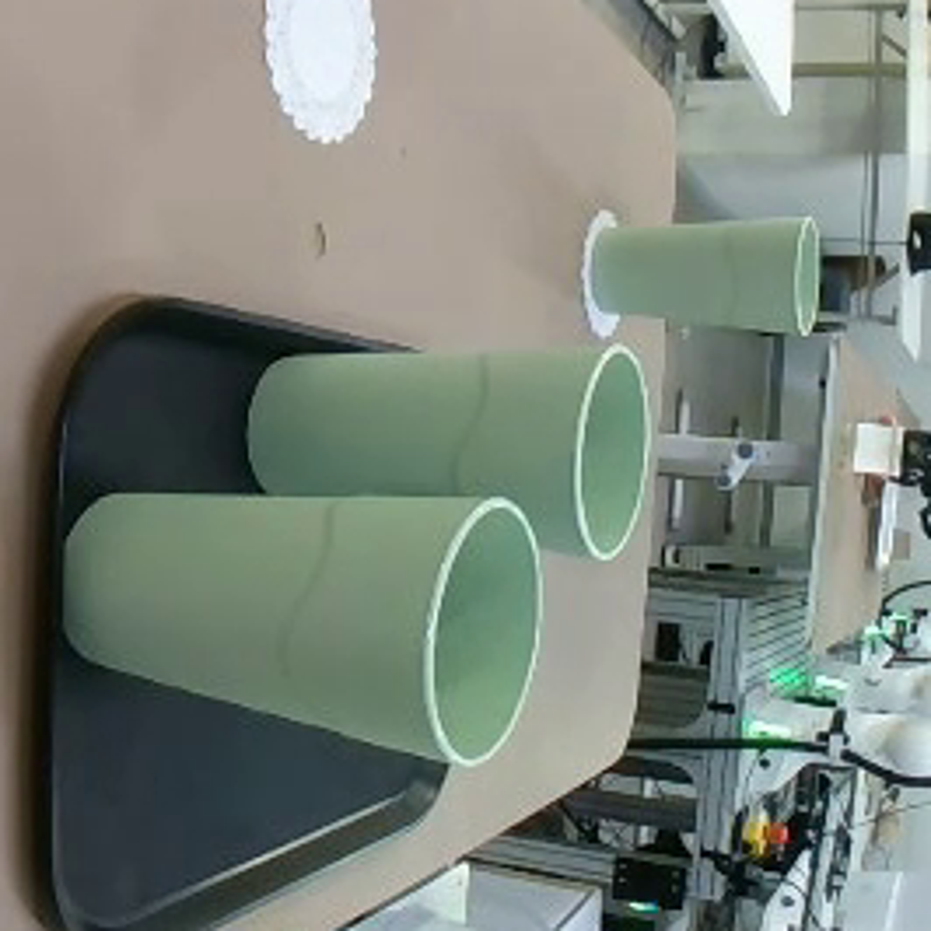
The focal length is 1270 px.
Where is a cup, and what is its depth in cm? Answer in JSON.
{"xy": [372, 621], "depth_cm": 37.2}
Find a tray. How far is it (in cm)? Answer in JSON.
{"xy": [183, 806], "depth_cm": 52.2}
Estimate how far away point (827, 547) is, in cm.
231.3
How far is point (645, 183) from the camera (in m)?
1.021
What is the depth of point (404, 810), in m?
0.697
